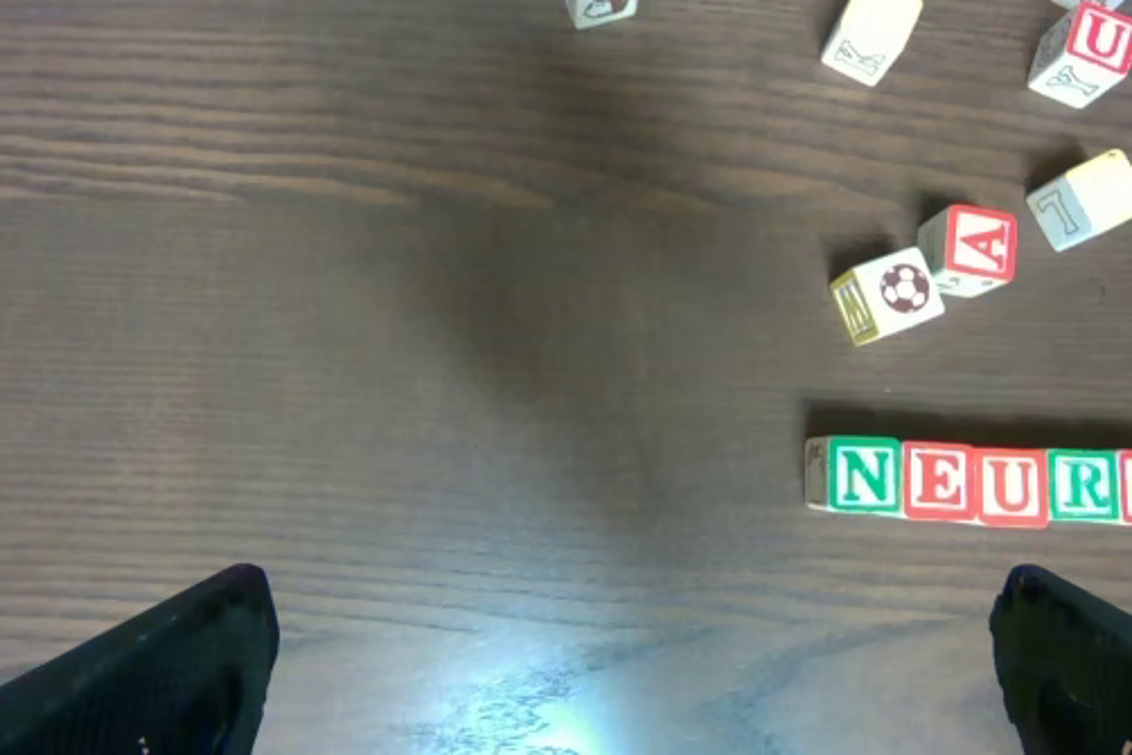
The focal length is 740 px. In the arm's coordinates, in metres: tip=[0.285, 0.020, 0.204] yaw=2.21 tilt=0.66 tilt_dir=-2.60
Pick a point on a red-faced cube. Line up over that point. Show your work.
Red-faced cube: at (970, 235)
Going straight down, the gripper lands at: (582, 532)
Error right in the image ≈ 0.158 m
Error up in the image ≈ 0.123 m
Image right, in the arm's axes = (cos(yaw), sin(yaw)) = (cos(2.21), sin(2.21)) = (-0.597, 0.803)
Image up, in the arm's axes = (-sin(yaw), cos(yaw)) = (-0.803, -0.597)
Move = error right × image right + error up × image up = 0.158 × (-0.597, 0.803) + 0.123 × (-0.803, -0.597) = (-0.193, 0.053) m
New position = tip + move = (0.285, 0.020) + (-0.193, 0.053) = (0.092, 0.073) m
Length of the move = √((-0.193)² + 0.053²) = 0.200 m
Lined up before the move (within 0.02 m)? 0.200 ≥ 0.02, so no
